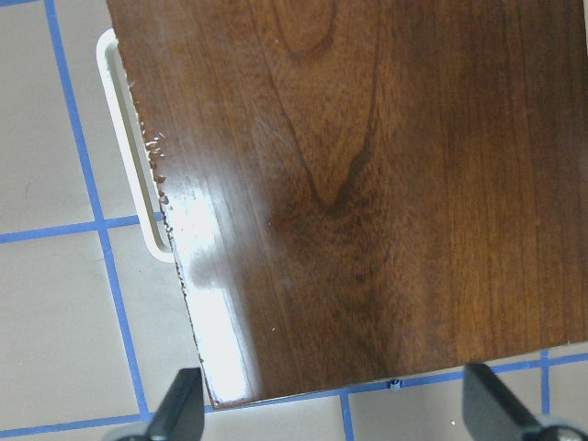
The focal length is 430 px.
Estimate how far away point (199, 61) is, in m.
0.234
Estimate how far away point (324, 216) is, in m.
0.249
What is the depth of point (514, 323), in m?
0.259
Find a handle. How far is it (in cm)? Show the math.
Location: (107, 45)
Edges: (102, 34), (161, 261)
Span in pixels = sqrt((161 - 102)^2 + (261 - 34)^2) = 235 px
Actual span: about 16.1 cm
Distance = focal length * actual span / span in pixels = 430 * 16.1 / 235 = 29.5 cm
